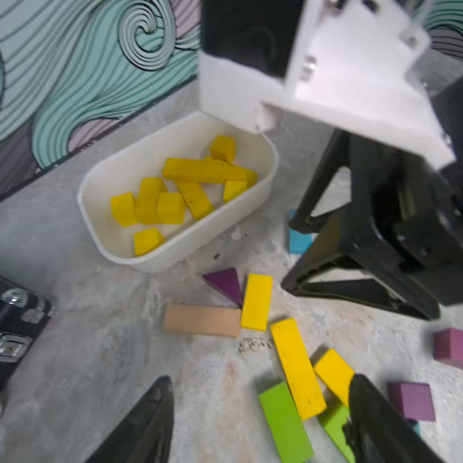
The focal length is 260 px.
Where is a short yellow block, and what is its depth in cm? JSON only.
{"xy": [122, 203], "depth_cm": 35.7}
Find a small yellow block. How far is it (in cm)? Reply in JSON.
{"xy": [287, 338], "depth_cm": 28.8}
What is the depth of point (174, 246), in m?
0.296
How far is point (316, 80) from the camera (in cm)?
8.3
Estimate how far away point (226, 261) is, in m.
0.348
